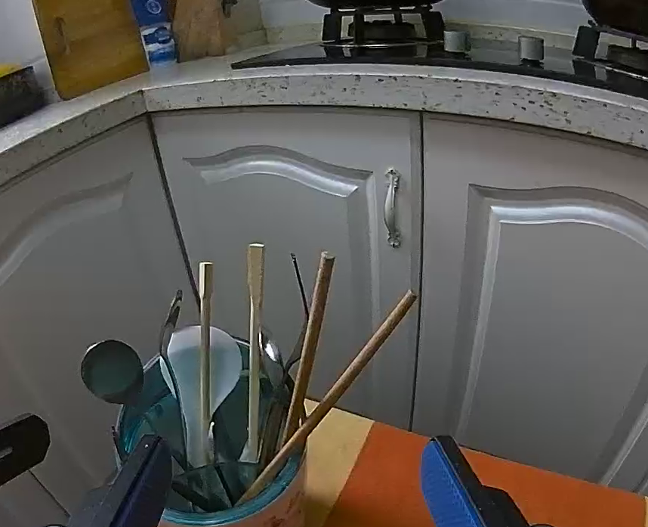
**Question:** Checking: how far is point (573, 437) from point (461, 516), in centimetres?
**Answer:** Roughly 69.1cm in a straight line.

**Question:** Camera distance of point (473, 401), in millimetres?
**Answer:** Approximately 702mm.

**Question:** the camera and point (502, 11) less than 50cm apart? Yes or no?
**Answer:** No

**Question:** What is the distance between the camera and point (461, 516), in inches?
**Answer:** It's roughly 3.4in from the lens.

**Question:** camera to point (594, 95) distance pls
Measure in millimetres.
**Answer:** Close to 402mm.

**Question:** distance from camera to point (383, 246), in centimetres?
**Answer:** It's about 63.9cm away.

